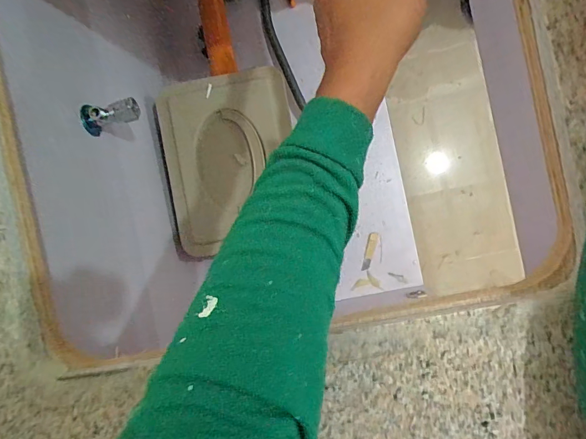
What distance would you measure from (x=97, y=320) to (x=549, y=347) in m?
0.485

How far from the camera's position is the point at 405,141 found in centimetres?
111.0

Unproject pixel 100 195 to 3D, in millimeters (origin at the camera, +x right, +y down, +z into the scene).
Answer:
(-285, -36, 563)

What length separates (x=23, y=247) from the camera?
32.2 cm

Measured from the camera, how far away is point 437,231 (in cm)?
110.5

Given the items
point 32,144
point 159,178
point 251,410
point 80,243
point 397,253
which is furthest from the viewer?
point 397,253

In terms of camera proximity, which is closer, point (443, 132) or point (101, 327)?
point (101, 327)

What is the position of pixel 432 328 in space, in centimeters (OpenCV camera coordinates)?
(10.3, 8.0, 28.0)

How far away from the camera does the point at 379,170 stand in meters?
0.998

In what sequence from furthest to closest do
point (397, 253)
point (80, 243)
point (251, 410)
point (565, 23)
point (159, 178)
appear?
1. point (397, 253)
2. point (159, 178)
3. point (80, 243)
4. point (565, 23)
5. point (251, 410)

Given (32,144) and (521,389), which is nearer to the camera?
(521,389)

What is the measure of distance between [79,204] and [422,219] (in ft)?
2.960

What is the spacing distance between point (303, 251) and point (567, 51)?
232mm

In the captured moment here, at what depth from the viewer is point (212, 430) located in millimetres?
189

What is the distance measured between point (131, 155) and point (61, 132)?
0.165m

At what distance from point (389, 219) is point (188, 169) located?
1.716 feet

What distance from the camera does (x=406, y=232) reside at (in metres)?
0.988

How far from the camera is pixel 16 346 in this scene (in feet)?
1.038

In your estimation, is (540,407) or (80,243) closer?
(540,407)

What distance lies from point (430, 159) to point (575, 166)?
33.96 inches

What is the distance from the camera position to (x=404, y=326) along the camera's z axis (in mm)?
281

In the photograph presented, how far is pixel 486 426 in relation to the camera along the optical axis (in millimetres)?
278

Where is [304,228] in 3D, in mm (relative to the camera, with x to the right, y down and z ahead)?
(7, 5, 226)
